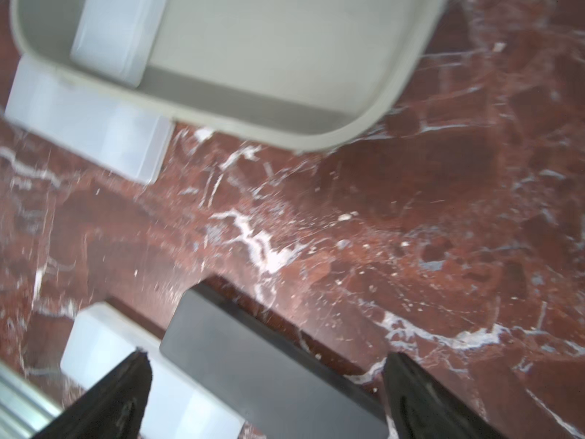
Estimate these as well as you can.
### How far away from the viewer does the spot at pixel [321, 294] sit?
0.226 meters

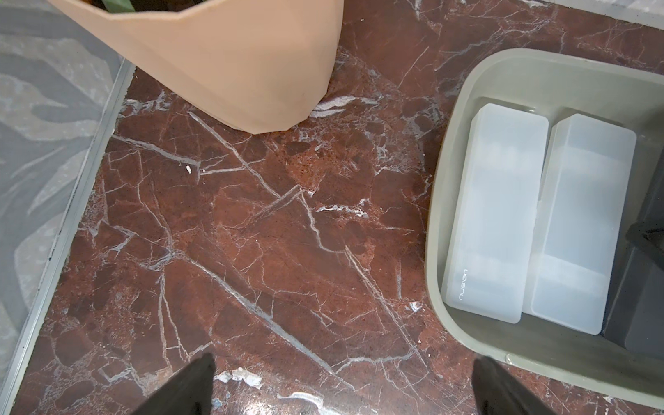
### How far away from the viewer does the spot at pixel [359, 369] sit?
0.273 meters

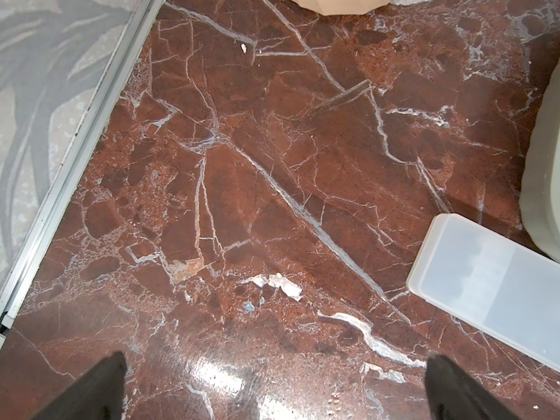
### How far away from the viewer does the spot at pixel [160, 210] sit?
0.287 meters

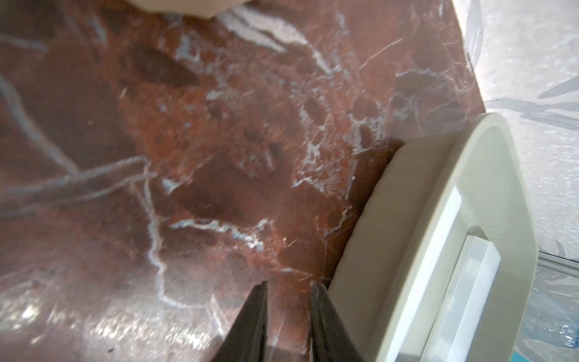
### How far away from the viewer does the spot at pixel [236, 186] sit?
0.118 meters

